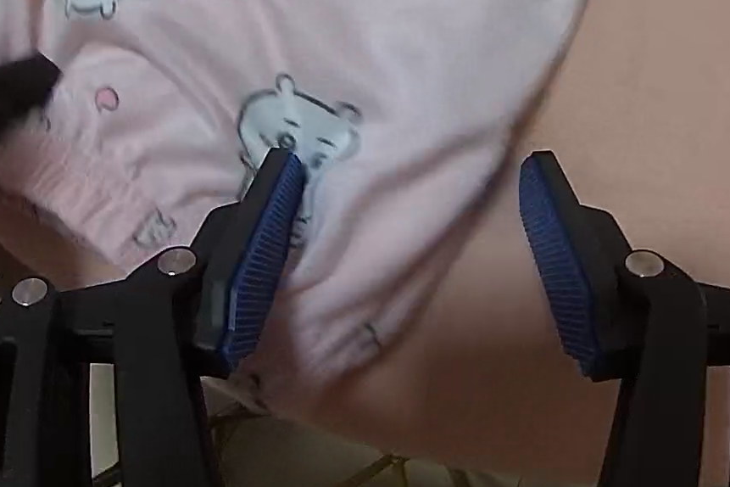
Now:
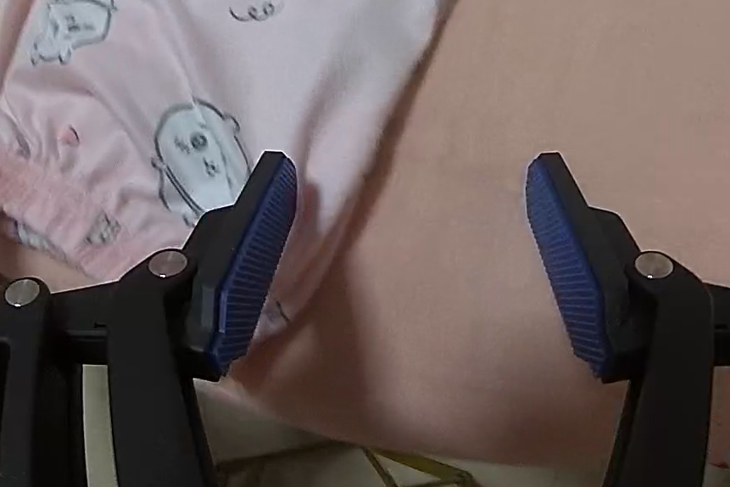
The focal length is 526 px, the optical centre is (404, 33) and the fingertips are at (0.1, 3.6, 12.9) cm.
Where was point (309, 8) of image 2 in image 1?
out of view
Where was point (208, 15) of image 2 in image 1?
out of view
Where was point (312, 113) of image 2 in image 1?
[436, 102]
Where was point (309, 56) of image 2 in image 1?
[432, 32]
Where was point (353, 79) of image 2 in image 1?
[485, 65]
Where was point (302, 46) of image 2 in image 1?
[423, 18]
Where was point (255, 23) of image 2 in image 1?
out of view
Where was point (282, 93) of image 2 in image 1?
[401, 76]
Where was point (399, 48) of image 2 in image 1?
[542, 33]
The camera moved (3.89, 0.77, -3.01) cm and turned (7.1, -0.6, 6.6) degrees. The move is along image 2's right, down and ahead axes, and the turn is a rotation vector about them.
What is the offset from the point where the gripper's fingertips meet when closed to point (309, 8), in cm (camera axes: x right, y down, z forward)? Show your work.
In image 1: out of view, so can't triangulate
Estimated depth ≈ 17.3 cm
Right of the camera = (x - centre x) · depth / focal length = (309 - 404) · 17.3 / 526 = -3.1 cm
Down from the camera = (y - centre y) · depth / focal length = (8 - 33) · 17.3 / 526 = -0.8 cm
From the fingertips = (right, down, depth) - fingertips = (-3.1, -0.8, 17.3) - (0.1, 3.6, 12.9) = (-3.2, -4.4, 4.4) cm
If I closed now, would that point be between the fingertips? no
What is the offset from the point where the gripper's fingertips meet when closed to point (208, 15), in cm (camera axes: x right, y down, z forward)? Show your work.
In image 1: out of view, so can't triangulate
Estimated depth ≈ 17.6 cm
Right of the camera ≈ -6.9 cm
Down from the camera ≈ -0.6 cm
From the fingertips = (right, down, depth) - fingertips = (-6.9, -0.6, 17.6) - (0.1, 3.6, 12.9) = (-7.0, -4.2, 4.7) cm
If I closed now, would that point be between the fingertips? no
